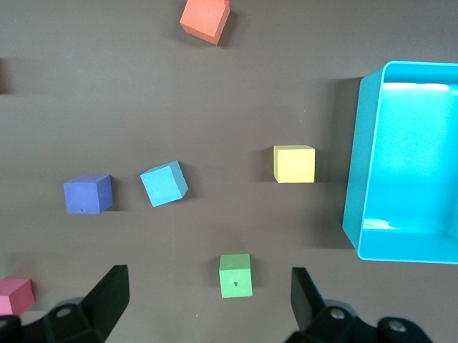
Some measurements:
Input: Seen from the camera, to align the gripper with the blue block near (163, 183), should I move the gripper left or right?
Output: left
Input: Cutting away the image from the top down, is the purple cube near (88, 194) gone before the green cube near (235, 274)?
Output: yes
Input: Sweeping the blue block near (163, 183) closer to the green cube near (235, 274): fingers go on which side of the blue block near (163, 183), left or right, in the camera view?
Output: left
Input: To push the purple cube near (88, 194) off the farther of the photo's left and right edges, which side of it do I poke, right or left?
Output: left
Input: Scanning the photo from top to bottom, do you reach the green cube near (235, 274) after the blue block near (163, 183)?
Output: yes
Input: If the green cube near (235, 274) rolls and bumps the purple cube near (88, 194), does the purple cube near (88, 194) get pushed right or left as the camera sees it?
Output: left
